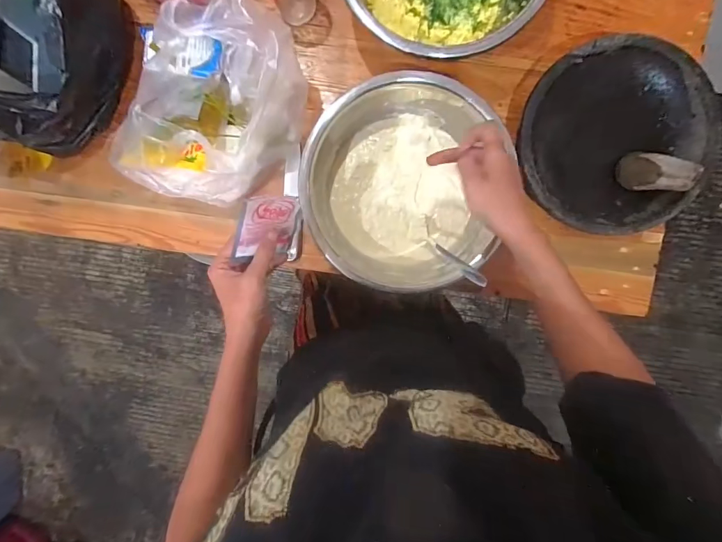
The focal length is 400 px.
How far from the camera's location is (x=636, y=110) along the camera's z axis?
1.801 ft

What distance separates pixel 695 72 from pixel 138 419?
184.6 centimetres

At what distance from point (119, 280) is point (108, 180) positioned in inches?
38.29

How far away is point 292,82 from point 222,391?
0.384 m

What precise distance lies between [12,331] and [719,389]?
261.4cm

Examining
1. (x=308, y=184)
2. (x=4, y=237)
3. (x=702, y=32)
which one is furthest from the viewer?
(x=4, y=237)

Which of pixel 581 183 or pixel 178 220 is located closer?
pixel 581 183

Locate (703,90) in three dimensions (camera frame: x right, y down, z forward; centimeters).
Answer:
(45.3, -23.9, 52.6)

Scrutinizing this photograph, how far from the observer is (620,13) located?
573mm

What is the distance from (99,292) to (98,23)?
1203 mm

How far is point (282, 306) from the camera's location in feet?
4.613

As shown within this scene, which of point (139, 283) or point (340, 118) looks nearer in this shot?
point (340, 118)

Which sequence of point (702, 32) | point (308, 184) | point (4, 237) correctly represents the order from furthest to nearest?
1. point (4, 237)
2. point (702, 32)
3. point (308, 184)

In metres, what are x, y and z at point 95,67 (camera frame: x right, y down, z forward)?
(-0.383, -0.293, 0.573)

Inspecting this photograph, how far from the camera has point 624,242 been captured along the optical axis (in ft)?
1.982

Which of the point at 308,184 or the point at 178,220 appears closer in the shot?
the point at 308,184

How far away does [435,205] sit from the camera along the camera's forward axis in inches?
23.21

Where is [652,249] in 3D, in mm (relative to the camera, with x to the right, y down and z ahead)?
(437, -32, 596)

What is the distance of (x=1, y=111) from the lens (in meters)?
0.438

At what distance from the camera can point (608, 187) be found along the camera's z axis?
55.9 centimetres

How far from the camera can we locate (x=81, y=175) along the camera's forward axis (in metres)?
0.633

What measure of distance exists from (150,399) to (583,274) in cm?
156.0

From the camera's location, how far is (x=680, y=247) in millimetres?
1374
